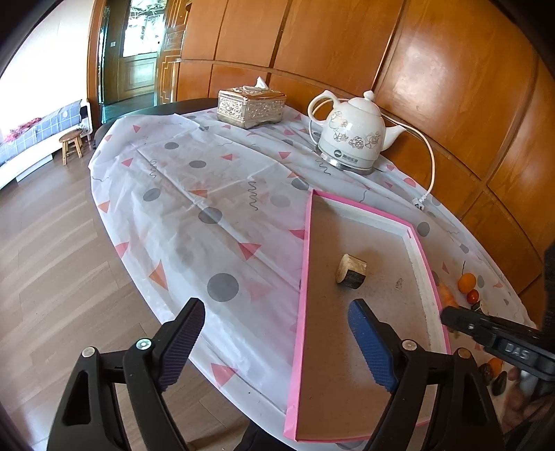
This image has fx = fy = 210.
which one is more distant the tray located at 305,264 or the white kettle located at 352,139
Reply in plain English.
The white kettle is further.

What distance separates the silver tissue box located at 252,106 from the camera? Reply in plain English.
About 18.3 inches.

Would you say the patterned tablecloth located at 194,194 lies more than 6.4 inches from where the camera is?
yes

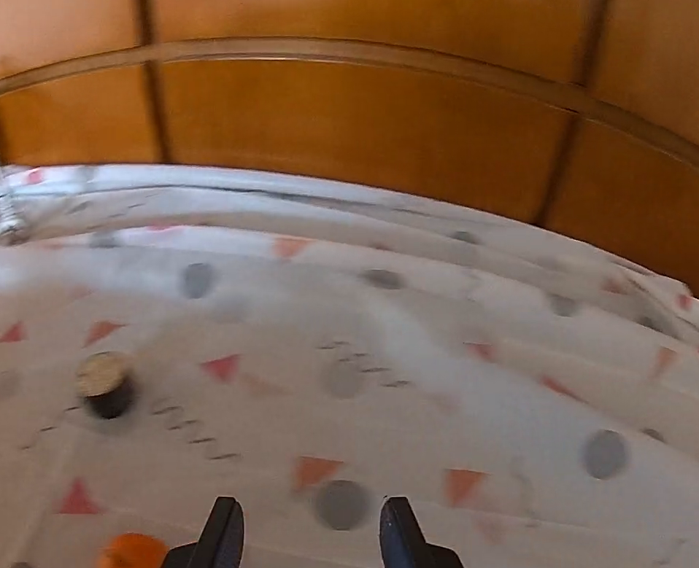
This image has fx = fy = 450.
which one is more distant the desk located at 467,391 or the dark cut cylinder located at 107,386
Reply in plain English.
The desk is further.

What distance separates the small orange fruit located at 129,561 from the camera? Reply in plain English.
About 6.0 inches.

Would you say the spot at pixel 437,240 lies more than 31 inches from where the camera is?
no

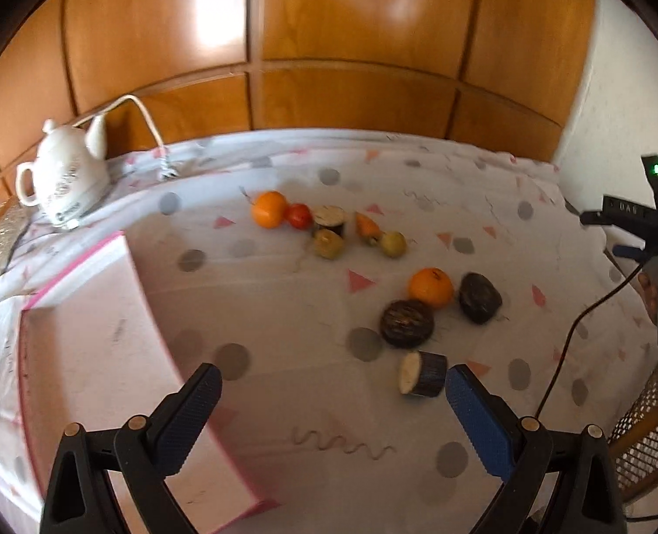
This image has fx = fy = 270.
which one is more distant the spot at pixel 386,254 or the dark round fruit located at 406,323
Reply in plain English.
The spot at pixel 386,254 is further.

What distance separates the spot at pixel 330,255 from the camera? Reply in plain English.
About 10.3 inches.

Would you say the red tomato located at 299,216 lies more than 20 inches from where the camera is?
no

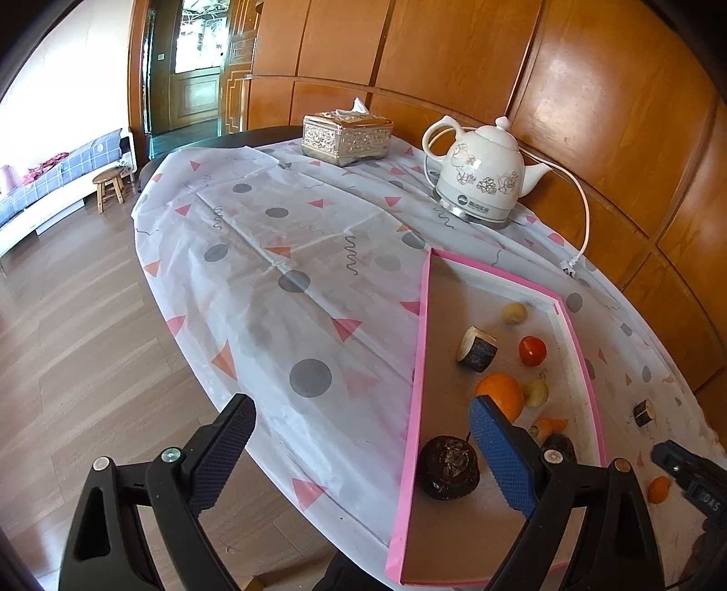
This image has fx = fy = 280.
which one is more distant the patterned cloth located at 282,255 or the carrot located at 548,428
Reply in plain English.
The patterned cloth is further.

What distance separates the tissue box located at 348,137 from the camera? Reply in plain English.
About 18.1 inches.

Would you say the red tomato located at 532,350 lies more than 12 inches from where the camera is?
no

